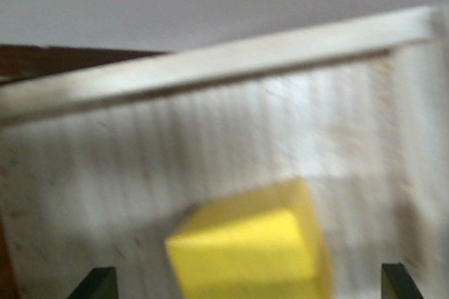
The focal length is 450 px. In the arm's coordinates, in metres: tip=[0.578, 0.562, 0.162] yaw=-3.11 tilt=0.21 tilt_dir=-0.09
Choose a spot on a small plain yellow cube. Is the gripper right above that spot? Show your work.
Small plain yellow cube: at (252, 271)
Spot straight below the gripper: (250, 273)
Offset right in the image ≈ 0.004 m
Offset up in the image ≈ 0.007 m
Image right, in the arm's axes = (cos(yaw), sin(yaw)) = (cos(-3.11), sin(-3.11)) = (-1.000, -0.032)
Image up, in the arm's axes = (-sin(yaw), cos(yaw)) = (0.032, -1.000)
Move = offset right · image right + offset up · image up = 0.004 · (-1.000, -0.032) + 0.007 · (0.032, -1.000) = (-0.004, -0.007) m
Target = tip + move = (0.578, 0.562) + (-0.004, -0.007) = (0.574, 0.555) m
Distance to move = √((-0.004)² + (-0.007)²) = 0.008 m
Lined up (within 0.02 m)? 0.008 < 0.02, so yes
